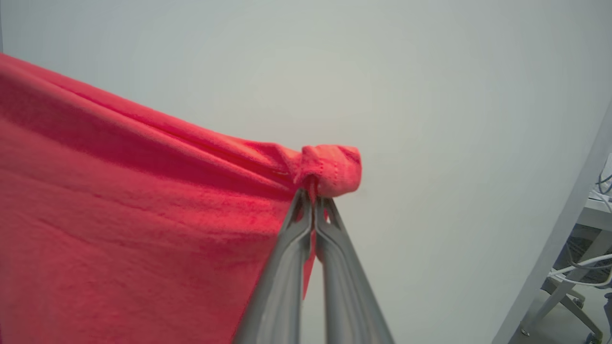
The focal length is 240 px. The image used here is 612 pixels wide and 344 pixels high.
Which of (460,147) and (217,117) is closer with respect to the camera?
(460,147)

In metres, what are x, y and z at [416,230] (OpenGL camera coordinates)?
(0.192, -0.102, -0.403)

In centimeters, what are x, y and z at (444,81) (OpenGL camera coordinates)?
(20.8, 13.3, -34.4)

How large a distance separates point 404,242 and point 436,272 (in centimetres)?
7.9

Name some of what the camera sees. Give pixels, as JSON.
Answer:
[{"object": "red jersey T-shirt", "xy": [119, 190]}]

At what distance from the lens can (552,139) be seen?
12.94 inches

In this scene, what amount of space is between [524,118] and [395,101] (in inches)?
7.33

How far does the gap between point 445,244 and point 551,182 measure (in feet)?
0.596

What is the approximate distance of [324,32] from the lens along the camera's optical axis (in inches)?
14.30

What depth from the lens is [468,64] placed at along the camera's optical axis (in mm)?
332

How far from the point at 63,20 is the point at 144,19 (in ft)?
0.701

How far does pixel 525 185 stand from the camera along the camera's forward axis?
351 mm

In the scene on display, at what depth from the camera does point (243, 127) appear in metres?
0.427

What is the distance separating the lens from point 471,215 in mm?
378

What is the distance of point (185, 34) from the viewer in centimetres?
40.9

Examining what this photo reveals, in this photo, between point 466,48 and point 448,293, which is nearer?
point 466,48

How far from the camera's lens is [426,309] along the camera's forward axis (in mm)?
432

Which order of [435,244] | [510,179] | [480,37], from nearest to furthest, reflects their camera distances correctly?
[480,37] < [510,179] < [435,244]
